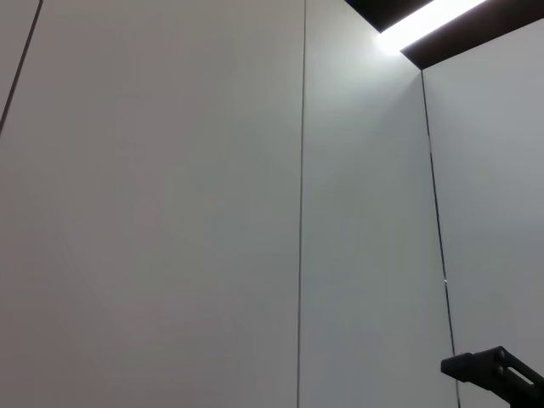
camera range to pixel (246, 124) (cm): 68
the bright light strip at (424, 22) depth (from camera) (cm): 271
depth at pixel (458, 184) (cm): 104
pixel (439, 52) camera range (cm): 294
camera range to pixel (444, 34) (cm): 279
